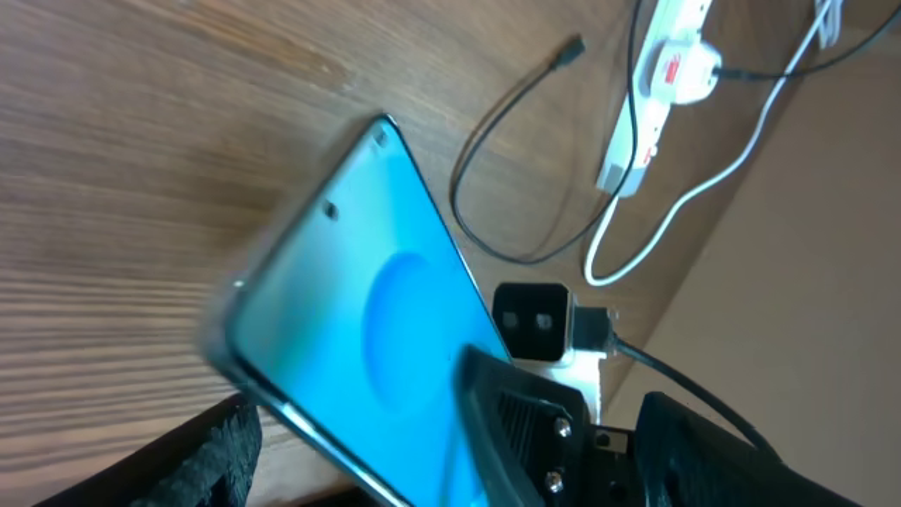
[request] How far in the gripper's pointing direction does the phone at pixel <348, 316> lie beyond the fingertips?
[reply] ~0.9 cm
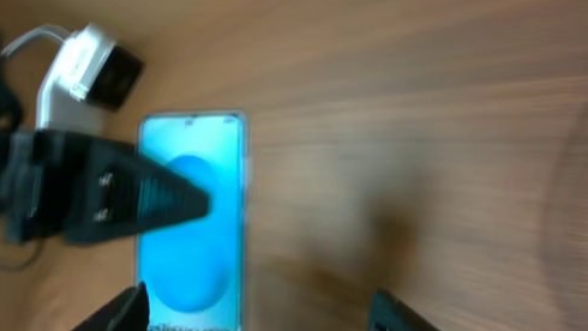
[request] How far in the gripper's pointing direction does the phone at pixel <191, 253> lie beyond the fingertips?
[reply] ~11.3 cm
